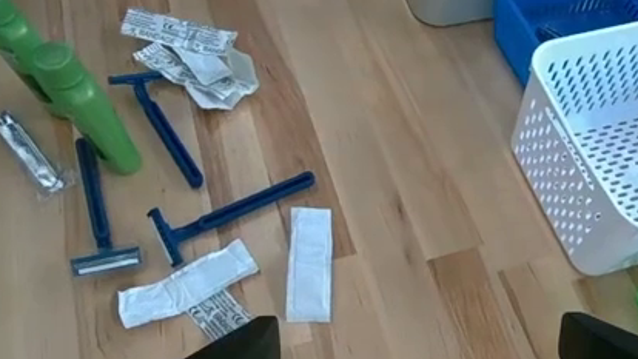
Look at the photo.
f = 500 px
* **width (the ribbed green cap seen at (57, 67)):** 25mm
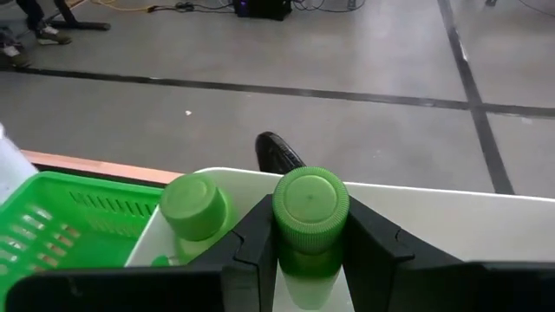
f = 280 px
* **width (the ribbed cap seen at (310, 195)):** 21mm
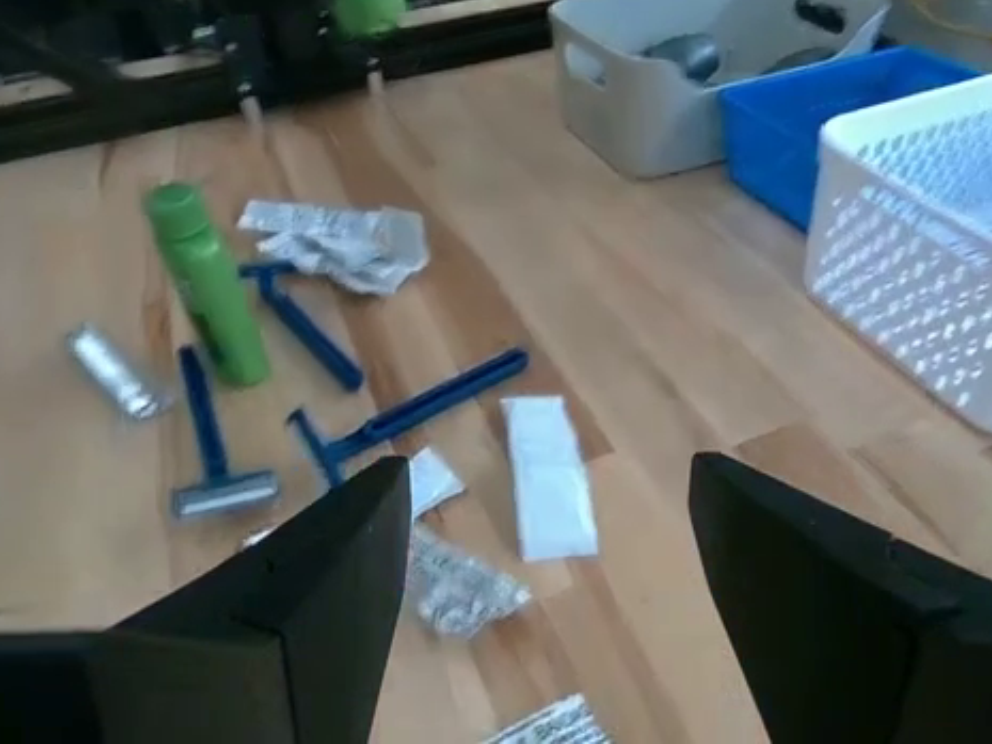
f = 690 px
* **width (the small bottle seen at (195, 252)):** 25mm
